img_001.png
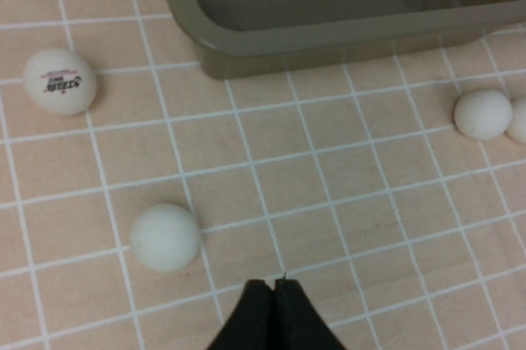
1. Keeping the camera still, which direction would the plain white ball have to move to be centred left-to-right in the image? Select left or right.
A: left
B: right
B
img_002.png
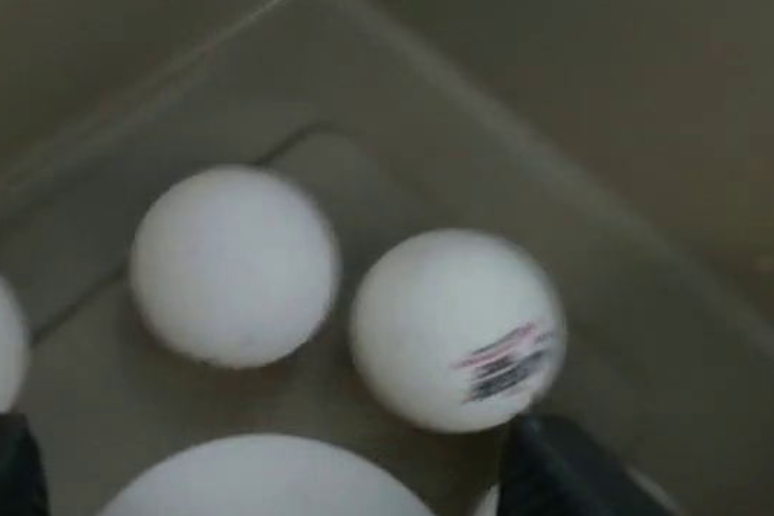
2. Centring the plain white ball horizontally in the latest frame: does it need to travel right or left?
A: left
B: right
B
